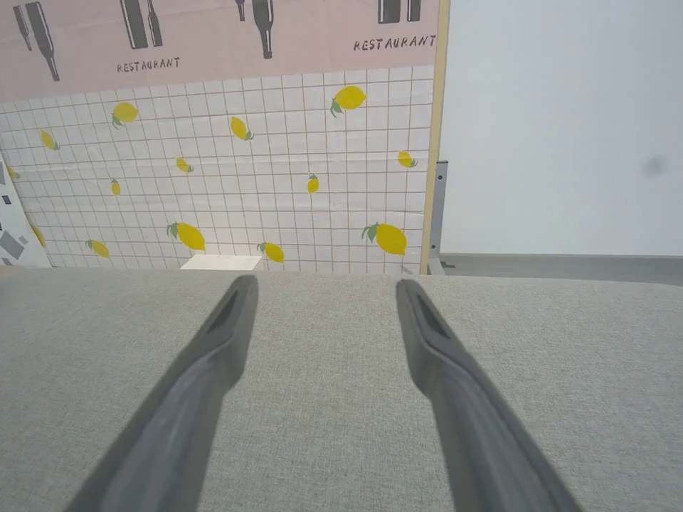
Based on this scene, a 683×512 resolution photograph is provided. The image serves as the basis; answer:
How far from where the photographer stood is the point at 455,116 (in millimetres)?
920

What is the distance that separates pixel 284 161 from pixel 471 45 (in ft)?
1.719

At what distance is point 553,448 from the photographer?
23.1 cm

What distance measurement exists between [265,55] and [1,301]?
2.170 feet

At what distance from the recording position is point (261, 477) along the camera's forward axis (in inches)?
8.21

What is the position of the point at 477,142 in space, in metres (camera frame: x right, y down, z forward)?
(0.355, -0.297, 0.942)

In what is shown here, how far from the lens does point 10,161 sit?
0.922 m

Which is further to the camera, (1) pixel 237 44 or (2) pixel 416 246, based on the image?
(2) pixel 416 246

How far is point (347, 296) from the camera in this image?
0.390 metres

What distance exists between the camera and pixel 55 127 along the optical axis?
2.830ft

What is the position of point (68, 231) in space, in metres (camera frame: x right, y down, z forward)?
(-0.851, -0.076, 1.010)

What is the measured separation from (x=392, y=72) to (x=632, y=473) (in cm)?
73.3

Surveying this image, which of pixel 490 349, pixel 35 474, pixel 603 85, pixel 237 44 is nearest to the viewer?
pixel 35 474

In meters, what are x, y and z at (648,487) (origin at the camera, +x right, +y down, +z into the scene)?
(0.180, 0.136, 0.209)

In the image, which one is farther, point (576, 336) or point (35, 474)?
point (576, 336)

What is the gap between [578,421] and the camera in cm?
24.9

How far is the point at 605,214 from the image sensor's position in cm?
98.6

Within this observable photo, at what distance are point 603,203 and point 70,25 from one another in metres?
1.412

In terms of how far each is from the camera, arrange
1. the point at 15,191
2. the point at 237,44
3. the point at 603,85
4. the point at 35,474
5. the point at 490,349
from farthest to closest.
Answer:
the point at 15,191, the point at 603,85, the point at 237,44, the point at 490,349, the point at 35,474

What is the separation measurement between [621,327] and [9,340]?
610 mm

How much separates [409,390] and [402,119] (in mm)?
644

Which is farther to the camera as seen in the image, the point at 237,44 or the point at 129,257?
the point at 129,257

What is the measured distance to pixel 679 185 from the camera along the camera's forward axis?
932 mm
